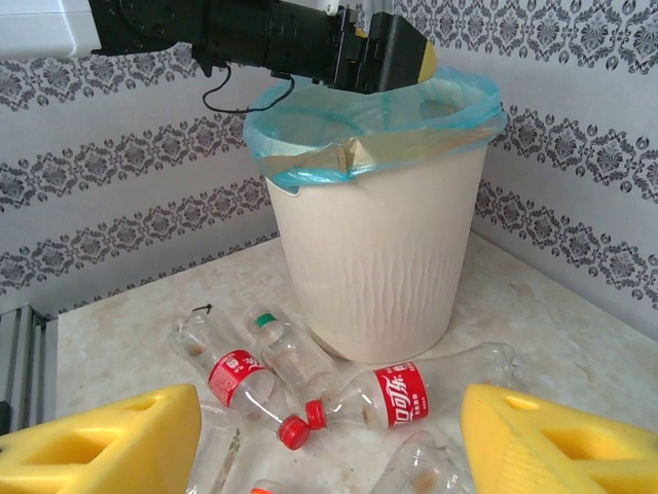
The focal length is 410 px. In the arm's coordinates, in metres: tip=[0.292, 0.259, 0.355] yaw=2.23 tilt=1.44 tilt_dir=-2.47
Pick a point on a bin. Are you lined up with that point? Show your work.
Bin: at (381, 256)
Going straight down, the gripper lands: below the picture
Gap right in the picture: about 0.041 m
Gap up in the picture: about 0.270 m
Picture right, in the arm's axes = (cos(yaw), sin(yaw)) = (cos(2.23), sin(2.23)) = (-0.612, 0.790)
Picture up, in the arm's axes = (-sin(yaw), cos(yaw)) = (-0.790, -0.612)
Move = gap right * picture right + gap up * picture up = 0.041 * (-0.612, 0.790) + 0.270 * (-0.790, -0.612) = (-0.238, -0.133) m
Goal = tip + move = (0.292, 0.259) + (-0.238, -0.133) = (0.054, 0.126) m
Length of the move = sqrt((-0.238)^2 + (-0.133)^2) = 0.273 m
Lined up (within 0.02 m)? 0.273 >= 0.02, so no
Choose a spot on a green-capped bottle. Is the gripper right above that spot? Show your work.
Green-capped bottle: at (283, 346)
Going straight down, the gripper lands: below the picture
Gap right in the picture: about -0.080 m
Gap up in the picture: about 0.298 m
Picture right, in the arm's axes = (cos(yaw), sin(yaw)) = (cos(2.23), sin(2.23)) = (-0.612, 0.790)
Picture up, in the arm's axes = (-sin(yaw), cos(yaw)) = (-0.790, -0.612)
Move = gap right * picture right + gap up * picture up = -0.080 * (-0.612, 0.790) + 0.298 * (-0.790, -0.612) = (-0.186, -0.246) m
Goal = tip + move = (0.292, 0.259) + (-0.186, -0.246) = (0.106, 0.013) m
Length of the move = sqrt((-0.186)^2 + (-0.246)^2) = 0.308 m
Lined up (within 0.02 m)? 0.308 >= 0.02, so no
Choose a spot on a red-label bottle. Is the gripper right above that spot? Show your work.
Red-label bottle: at (385, 394)
Going straight down, the gripper lands: below the picture
Gap right in the picture: about 0.036 m
Gap up in the picture: about 0.211 m
Picture right, in the arm's axes = (cos(yaw), sin(yaw)) = (cos(2.23), sin(2.23)) = (-0.612, 0.790)
Picture up, in the arm's axes = (-sin(yaw), cos(yaw)) = (-0.790, -0.612)
Move = gap right * picture right + gap up * picture up = 0.036 * (-0.612, 0.790) + 0.211 * (-0.790, -0.612) = (-0.189, -0.101) m
Goal = tip + move = (0.292, 0.259) + (-0.189, -0.101) = (0.103, 0.158) m
Length of the move = sqrt((-0.189)^2 + (-0.101)^2) = 0.214 m
Lined up (within 0.02 m)? 0.214 >= 0.02, so no
